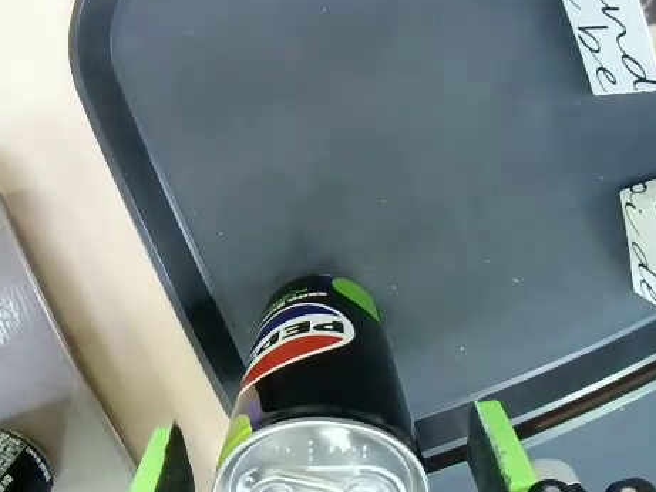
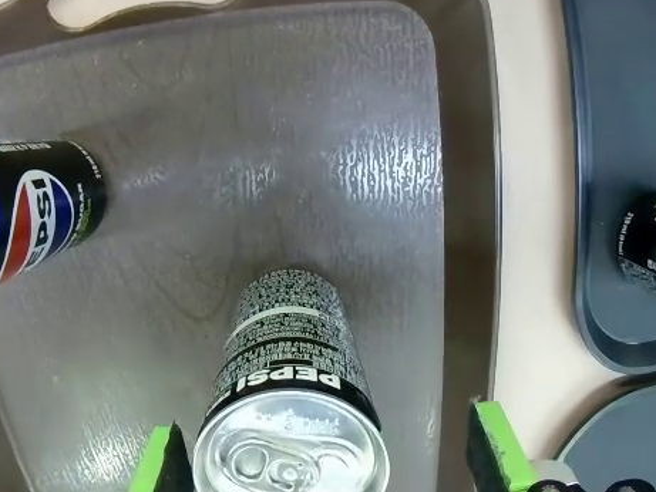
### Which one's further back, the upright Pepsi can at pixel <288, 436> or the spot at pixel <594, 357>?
The spot at pixel <594, 357>.

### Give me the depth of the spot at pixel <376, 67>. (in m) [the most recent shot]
~0.223 m.

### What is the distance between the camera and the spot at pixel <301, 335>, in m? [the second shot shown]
~0.159 m.

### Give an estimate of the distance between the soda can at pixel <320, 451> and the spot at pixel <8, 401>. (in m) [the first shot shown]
~0.190 m.

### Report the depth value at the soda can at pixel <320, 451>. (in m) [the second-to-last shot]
~0.109 m.

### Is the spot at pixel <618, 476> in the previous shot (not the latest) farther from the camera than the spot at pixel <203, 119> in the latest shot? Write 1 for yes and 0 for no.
1

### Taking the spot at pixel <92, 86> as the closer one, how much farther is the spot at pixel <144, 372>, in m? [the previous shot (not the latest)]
~0.037 m.

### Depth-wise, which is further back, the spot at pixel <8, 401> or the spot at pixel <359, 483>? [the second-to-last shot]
The spot at pixel <8, 401>.

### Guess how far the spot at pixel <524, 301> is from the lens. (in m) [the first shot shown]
~0.230 m.

